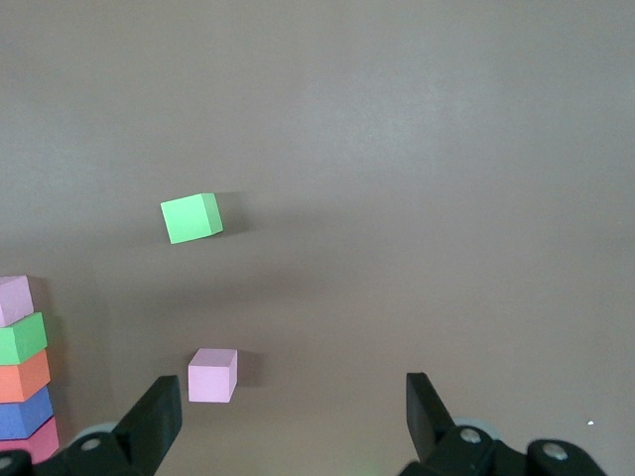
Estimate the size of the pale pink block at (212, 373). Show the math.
Physical size: about 7.9 cm
Edge pixels: (211, 402), (213, 349)
Size in the image = sqrt((213 - 211)^2 + (402 - 349)^2) = 53 px
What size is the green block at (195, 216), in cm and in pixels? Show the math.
Physical size: about 7.6 cm
Edge pixels: (165, 224), (218, 211)
Size in the image = sqrt((218 - 165)^2 + (224 - 211)^2) = 55 px
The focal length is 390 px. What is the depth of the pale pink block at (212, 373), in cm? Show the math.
Depth = focal length * physical size / size in the image = 390 * 7.9 / 53 = 58.1 cm
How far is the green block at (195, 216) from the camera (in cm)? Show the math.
Depth = focal length * physical size / size in the image = 390 * 7.6 / 55 = 53.9 cm
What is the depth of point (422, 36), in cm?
53.7
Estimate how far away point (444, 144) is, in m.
0.565
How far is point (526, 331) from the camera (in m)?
0.618
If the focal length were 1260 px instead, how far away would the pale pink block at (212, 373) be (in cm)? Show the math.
Depth = focal length * physical size / size in the image = 1260 * 7.9 / 53 = 187.8 cm
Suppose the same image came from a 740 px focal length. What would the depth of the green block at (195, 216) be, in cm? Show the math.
Depth = focal length * physical size / size in the image = 740 * 7.6 / 55 = 102.3 cm
